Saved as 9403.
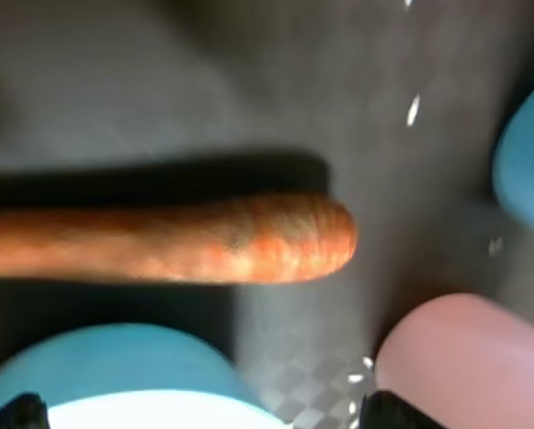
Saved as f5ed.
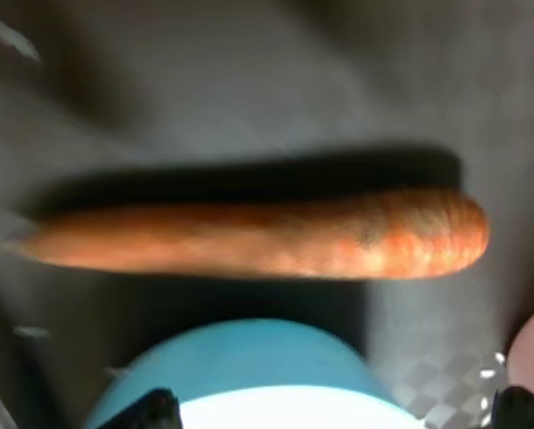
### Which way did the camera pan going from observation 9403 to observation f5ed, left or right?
left

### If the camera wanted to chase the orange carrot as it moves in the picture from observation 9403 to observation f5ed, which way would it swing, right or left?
right

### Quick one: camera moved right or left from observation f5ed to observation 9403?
right

